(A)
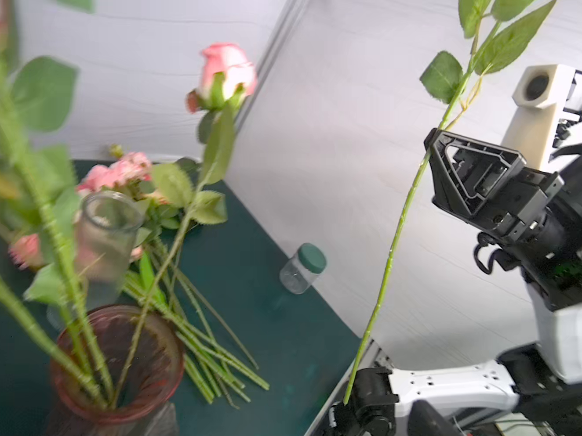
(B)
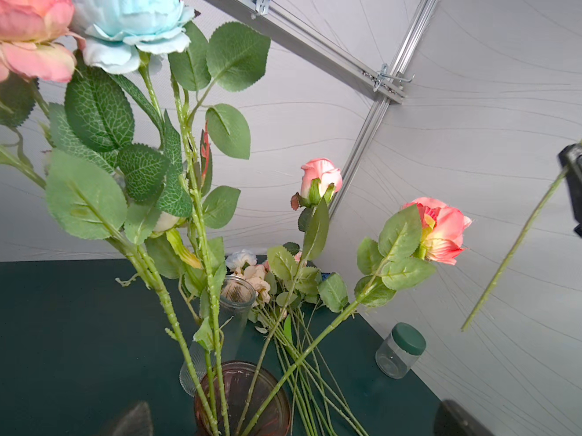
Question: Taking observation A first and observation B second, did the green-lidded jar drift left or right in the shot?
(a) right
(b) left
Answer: a

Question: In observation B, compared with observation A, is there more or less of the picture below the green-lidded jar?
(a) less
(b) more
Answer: a

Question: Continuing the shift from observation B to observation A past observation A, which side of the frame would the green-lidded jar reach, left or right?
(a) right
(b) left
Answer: b

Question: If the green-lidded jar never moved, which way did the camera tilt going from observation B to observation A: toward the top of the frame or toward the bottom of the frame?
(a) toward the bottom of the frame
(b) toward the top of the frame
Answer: a

